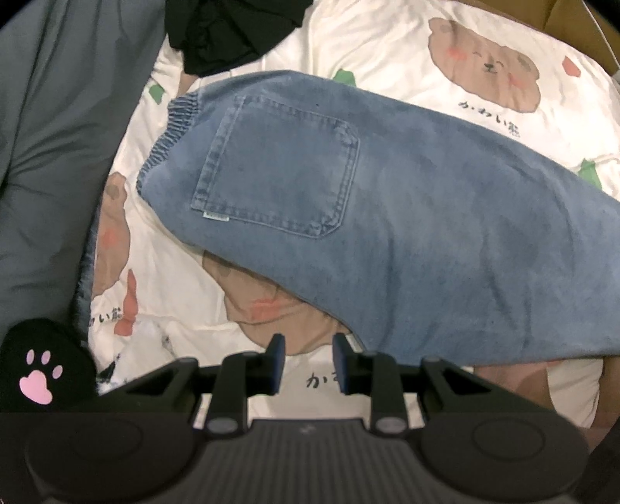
The spot at pixel column 340, row 202 has a depth from the camera of 0.287 metres.
The image puts the crumpled black garment located at column 229, row 30 at a depth of 0.310 metres.
The Euclidean distance from the crumpled black garment located at column 229, row 30 to the spot at pixel column 340, row 202 measures 0.329 metres.
The distance between the lens and the spot at pixel column 335, row 44 is 0.329 metres.
The straight-line distance between the folded light-blue denim trousers located at column 387, row 232 and the spot at pixel column 342, row 144 is 0.108 metres.
